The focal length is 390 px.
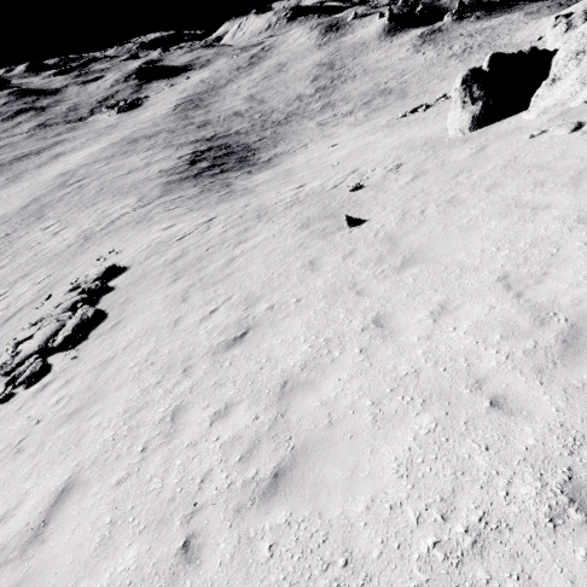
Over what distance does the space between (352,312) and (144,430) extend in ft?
15.3

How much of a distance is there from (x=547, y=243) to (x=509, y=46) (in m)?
64.4

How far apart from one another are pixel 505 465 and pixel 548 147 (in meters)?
10.8

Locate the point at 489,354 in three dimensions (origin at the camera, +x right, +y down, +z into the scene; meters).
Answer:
(2.75, 0.88, 5.53)

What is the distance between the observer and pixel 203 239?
17.8 m

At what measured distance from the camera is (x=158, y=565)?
440 cm

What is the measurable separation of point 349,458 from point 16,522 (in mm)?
5855

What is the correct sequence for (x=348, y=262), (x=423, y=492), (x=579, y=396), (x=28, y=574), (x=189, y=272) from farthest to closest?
1. (x=189, y=272)
2. (x=348, y=262)
3. (x=28, y=574)
4. (x=579, y=396)
5. (x=423, y=492)

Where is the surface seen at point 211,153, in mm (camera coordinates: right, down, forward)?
(-9502, -15864, 45497)

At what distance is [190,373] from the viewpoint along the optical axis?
812cm

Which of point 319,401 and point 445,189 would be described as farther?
point 445,189

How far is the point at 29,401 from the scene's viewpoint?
397 inches

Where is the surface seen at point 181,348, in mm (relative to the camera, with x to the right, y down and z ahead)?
(-2757, 1371, 9280)

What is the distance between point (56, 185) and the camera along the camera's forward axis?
4772cm

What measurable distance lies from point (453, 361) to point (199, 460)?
410 centimetres

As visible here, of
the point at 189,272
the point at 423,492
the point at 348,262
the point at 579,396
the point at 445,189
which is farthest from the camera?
the point at 189,272

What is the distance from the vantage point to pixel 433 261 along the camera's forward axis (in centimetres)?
856

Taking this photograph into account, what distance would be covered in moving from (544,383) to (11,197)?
221ft

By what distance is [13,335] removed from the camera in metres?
17.7

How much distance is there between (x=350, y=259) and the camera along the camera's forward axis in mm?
10353

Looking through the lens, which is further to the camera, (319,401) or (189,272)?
(189,272)

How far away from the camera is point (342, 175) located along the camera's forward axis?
69.1 feet
